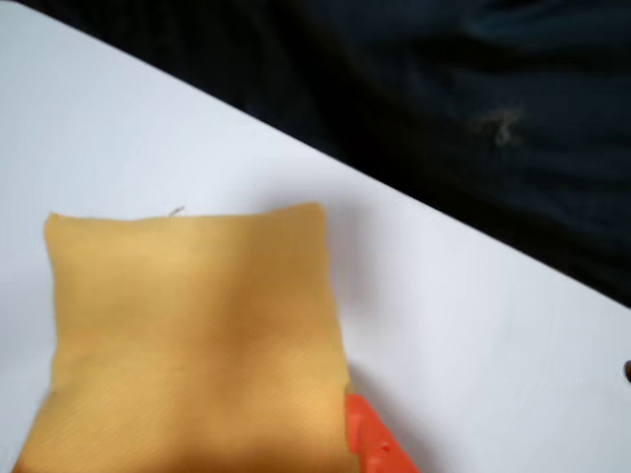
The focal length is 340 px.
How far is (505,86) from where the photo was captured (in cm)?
20.7

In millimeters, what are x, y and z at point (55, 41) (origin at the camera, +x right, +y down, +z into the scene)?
(-122, -95, 159)

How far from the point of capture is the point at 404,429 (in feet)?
0.379

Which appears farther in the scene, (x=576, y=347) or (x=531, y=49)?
(x=531, y=49)

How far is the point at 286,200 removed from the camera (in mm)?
143

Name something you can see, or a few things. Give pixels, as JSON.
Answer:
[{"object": "bag", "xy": [192, 340]}]

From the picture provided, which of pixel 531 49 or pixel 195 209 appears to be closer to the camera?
pixel 195 209

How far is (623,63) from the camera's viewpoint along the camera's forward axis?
189mm

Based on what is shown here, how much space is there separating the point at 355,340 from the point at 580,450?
0.088 meters

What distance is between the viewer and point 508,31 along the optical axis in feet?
0.638

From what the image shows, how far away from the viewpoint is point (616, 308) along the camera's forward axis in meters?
0.142

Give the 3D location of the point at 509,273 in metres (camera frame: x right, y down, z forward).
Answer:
(0.082, 0.013, 0.144)

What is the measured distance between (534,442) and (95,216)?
17.8 cm

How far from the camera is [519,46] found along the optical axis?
197 millimetres

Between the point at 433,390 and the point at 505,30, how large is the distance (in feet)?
0.656

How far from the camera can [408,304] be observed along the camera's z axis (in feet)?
0.438
